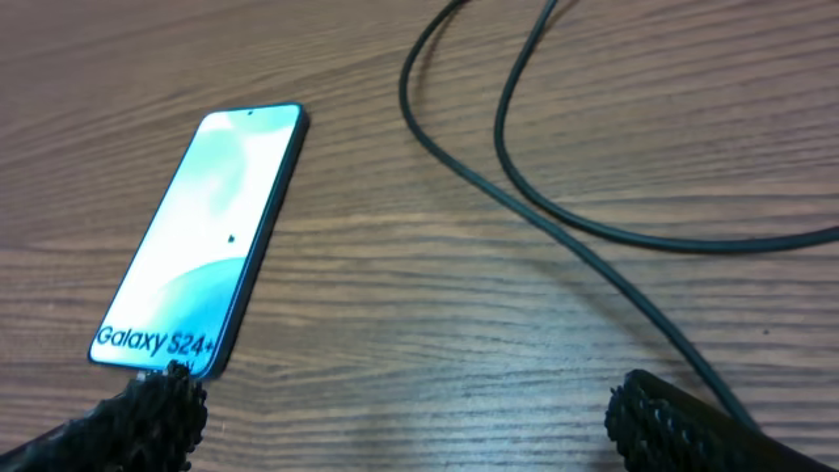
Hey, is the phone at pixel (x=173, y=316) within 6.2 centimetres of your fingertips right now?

No.

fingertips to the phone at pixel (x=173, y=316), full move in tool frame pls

11.4 centimetres to the left / 4.6 centimetres down / 9.2 centimetres forward.

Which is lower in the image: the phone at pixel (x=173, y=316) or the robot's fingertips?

The robot's fingertips.

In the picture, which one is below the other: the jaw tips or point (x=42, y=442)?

Point (x=42, y=442).

